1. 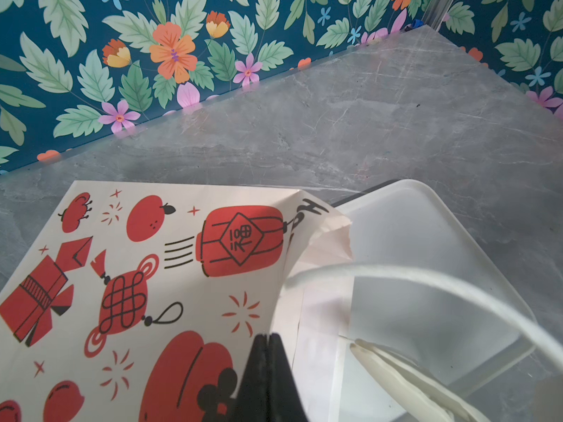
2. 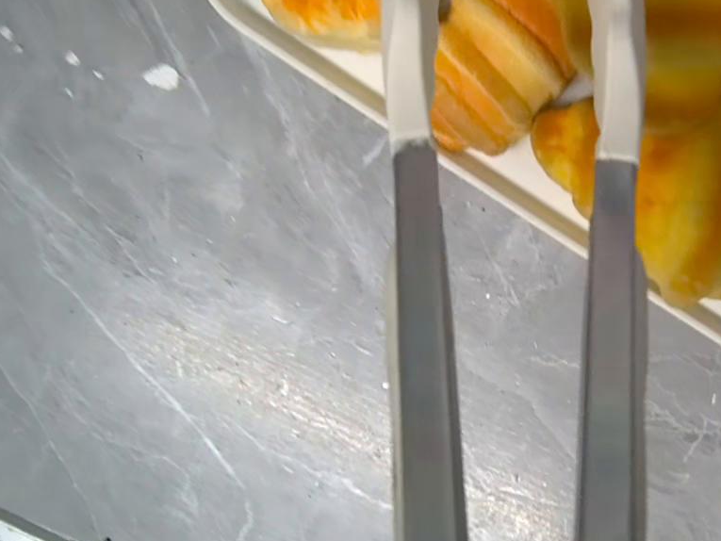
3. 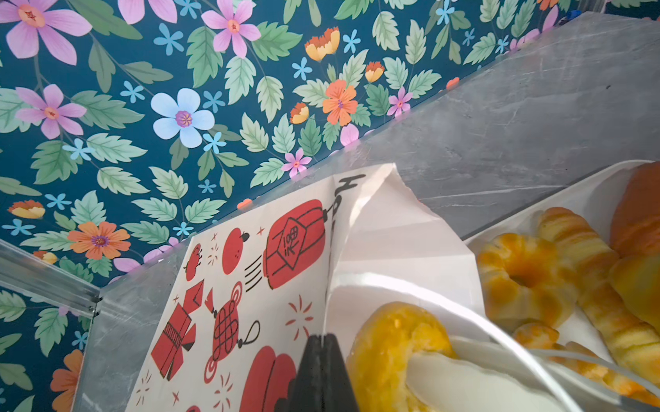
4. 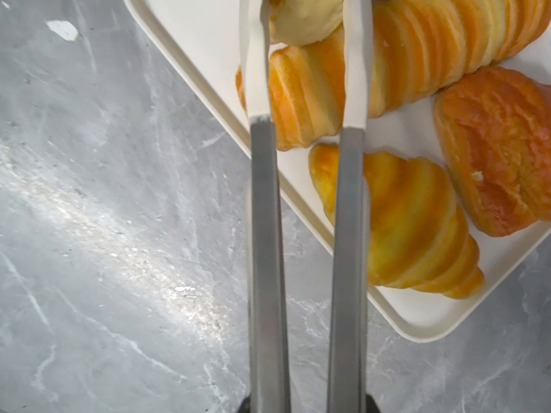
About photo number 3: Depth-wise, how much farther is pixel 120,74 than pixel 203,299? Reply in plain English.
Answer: The camera's distance to pixel 120,74 is greater than its distance to pixel 203,299 by 13.8 cm.
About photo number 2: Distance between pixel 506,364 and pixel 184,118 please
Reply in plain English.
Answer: A straight line from pixel 506,364 to pixel 184,118 would be 16.2 cm long.
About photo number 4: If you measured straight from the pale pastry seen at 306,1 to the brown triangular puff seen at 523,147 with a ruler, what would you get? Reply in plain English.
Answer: The distance of the pale pastry seen at 306,1 from the brown triangular puff seen at 523,147 is about 15.6 cm.
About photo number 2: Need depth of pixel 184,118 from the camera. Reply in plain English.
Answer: From the lens, pixel 184,118 is about 28.8 cm away.
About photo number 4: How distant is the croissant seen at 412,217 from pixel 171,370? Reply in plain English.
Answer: Measured in 3D, the distance from pixel 171,370 to the croissant seen at 412,217 is 18.2 cm.
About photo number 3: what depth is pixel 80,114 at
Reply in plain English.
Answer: Pixel 80,114 lies at roughly 34.8 cm from the camera.
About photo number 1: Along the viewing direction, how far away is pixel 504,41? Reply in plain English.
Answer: Seen from the camera, pixel 504,41 lies at a depth of 51.2 cm.
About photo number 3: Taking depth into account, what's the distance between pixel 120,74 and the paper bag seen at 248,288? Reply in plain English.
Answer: Between pixel 120,74 and the paper bag seen at 248,288, the distance is 36.2 cm.
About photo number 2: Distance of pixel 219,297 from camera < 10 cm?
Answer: Nope.
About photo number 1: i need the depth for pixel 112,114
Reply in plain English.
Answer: The scene depth at pixel 112,114 is 38.7 cm.
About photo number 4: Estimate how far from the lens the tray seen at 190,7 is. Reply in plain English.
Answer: The estimated depth of the tray seen at 190,7 from the camera is 18.9 cm.
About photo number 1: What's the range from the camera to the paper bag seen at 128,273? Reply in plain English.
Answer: Seen from the camera, the paper bag seen at 128,273 lies at a depth of 16.7 cm.
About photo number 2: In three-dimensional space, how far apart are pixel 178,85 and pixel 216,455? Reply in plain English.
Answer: As the crow flies, pixel 178,85 to pixel 216,455 is 14.5 cm.
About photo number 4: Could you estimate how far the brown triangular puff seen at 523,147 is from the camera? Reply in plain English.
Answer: The estimated depth of the brown triangular puff seen at 523,147 from the camera is 18.7 cm.
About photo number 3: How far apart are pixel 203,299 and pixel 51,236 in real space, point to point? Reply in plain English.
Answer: Straight-line distance, pixel 203,299 to pixel 51,236: 42.5 cm.
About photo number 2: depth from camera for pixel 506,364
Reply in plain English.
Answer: The z-distance from the camera to pixel 506,364 is 25.9 cm.
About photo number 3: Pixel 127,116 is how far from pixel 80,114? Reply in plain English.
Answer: The estimated distance from pixel 127,116 to pixel 80,114 is 5.3 cm.
